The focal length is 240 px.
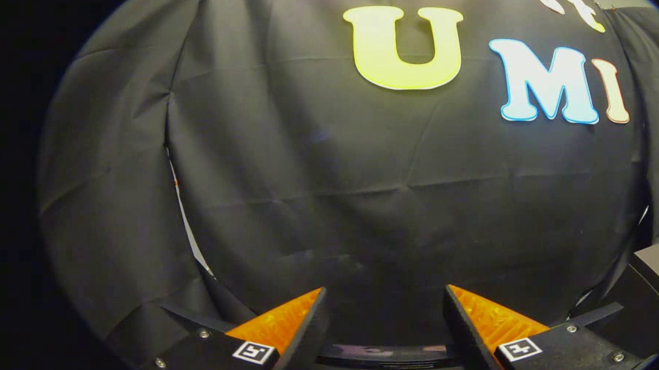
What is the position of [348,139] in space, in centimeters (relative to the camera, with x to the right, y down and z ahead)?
(4.3, -12.7, 57.6)

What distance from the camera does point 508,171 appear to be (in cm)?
51.5

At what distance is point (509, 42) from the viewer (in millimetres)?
419

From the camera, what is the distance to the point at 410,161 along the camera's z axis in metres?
0.573

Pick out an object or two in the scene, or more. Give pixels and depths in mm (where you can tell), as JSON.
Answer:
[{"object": "booth wall", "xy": [384, 200], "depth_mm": 598}, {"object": "washing machine", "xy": [384, 369]}]

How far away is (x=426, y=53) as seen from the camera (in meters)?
0.500

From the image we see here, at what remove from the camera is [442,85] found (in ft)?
1.694

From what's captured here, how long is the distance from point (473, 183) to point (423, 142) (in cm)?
18.8

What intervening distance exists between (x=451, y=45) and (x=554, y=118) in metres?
0.375

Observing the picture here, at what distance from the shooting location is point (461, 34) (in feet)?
1.516

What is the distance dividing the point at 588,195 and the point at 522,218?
281 mm

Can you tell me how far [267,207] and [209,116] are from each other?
0.309 meters

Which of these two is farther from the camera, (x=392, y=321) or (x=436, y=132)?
(x=392, y=321)

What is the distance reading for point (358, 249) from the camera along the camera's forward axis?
0.640m

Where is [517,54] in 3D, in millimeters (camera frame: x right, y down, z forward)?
(486, -447, 421)

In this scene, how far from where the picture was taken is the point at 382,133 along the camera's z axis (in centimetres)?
56.8

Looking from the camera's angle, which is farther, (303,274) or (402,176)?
(303,274)
